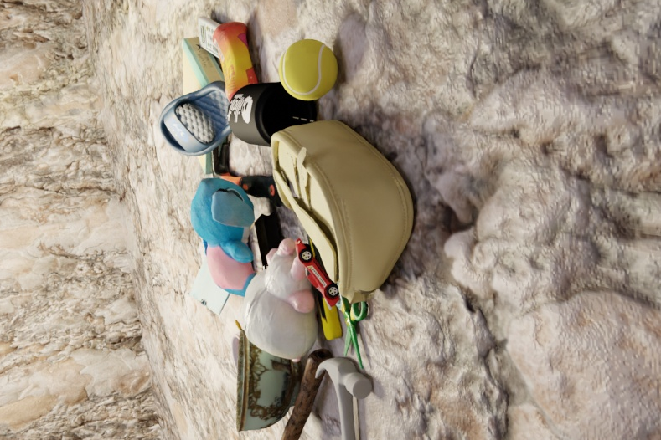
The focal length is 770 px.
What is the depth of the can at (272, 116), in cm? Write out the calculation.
Edge pixels: (227, 114), (317, 114)
True size: about 11.5 cm
Apparent size = 317 - 227 = 90 px
Distance from the camera = focal length * true size / apparent size = 770 * 11.5 / 90 = 98.4 cm
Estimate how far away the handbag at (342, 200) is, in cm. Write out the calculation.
Edge pixels: (282, 129), (380, 287)
True size: about 20.7 cm
Apparent size = sqrt((380 - 282)^2 + (287 - 129)^2) = 186 px
Distance from the camera = focal length * true size / apparent size = 770 * 20.7 / 186 = 85.7 cm
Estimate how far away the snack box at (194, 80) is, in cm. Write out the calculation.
Edge pixels: (198, 40), (202, 169)
True size: about 22.8 cm
Apparent size = sqrt((202 - 198)^2 + (169 - 40)^2) = 129 px
Distance from the camera = focal length * true size / apparent size = 770 * 22.8 / 129 = 136.1 cm
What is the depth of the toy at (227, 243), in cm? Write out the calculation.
Edge pixels: (221, 178), (223, 290)
True size: about 17.3 cm
Apparent size = sqrt((223 - 221)^2 + (290 - 178)^2) = 112 px
Distance from the camera = focal length * true size / apparent size = 770 * 17.3 / 112 = 118.9 cm
